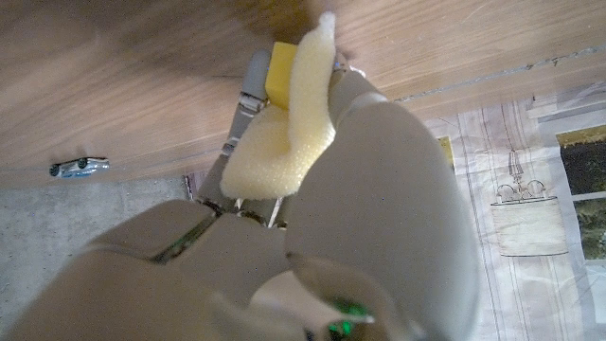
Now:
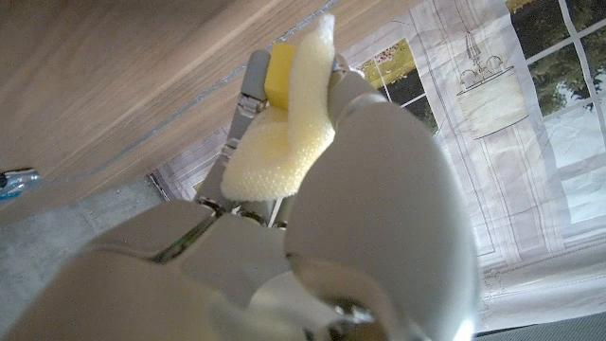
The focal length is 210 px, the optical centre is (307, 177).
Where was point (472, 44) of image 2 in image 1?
[514, 163]
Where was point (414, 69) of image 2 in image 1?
[451, 166]
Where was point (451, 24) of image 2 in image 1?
[496, 138]
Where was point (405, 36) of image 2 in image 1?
[448, 135]
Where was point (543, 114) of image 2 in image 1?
[586, 257]
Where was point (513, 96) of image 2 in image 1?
[553, 226]
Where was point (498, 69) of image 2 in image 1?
[539, 195]
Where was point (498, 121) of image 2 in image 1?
[532, 246]
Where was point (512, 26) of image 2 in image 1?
[561, 158]
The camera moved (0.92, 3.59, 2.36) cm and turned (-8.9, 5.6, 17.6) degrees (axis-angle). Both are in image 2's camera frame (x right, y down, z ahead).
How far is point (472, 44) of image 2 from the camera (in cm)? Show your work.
Same point in image 1: (514, 163)
Lens distortion: small, but non-square pixels can throw off triangulation
Depth by eye: about 45.5 cm
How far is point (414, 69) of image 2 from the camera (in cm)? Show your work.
Same point in image 1: (451, 166)
Lens distortion: small, but non-square pixels can throw off triangulation
Depth by eye: about 48.5 cm
